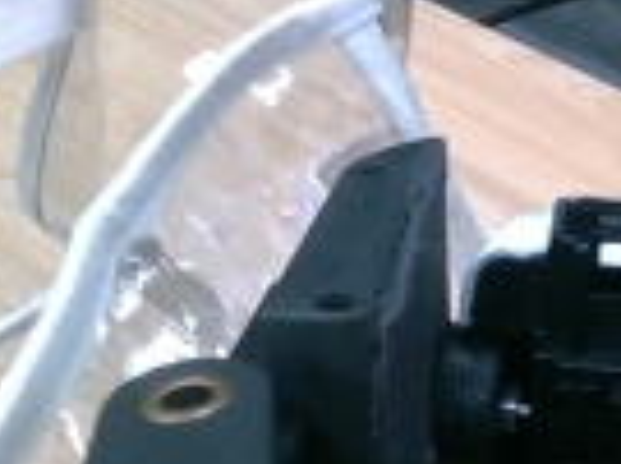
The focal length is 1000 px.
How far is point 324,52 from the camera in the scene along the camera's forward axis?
23.5 cm

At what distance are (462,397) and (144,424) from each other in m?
0.030

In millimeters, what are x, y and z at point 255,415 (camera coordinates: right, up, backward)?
(-3, -11, -67)

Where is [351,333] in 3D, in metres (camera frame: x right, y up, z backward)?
(0.003, -0.007, -0.071)

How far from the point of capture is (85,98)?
1.275 ft

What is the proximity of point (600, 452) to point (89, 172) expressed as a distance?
336 mm

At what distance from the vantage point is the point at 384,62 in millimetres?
234

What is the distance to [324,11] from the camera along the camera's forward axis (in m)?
0.228

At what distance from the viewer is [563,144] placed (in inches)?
19.09

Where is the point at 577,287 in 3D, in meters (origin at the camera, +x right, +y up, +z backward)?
(0.023, -0.005, -0.085)

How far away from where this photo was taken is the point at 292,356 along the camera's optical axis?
2.84 inches

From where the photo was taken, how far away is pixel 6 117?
0.542m

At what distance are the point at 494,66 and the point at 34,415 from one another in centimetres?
42.0

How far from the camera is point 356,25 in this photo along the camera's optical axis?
0.232m

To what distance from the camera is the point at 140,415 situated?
69 millimetres
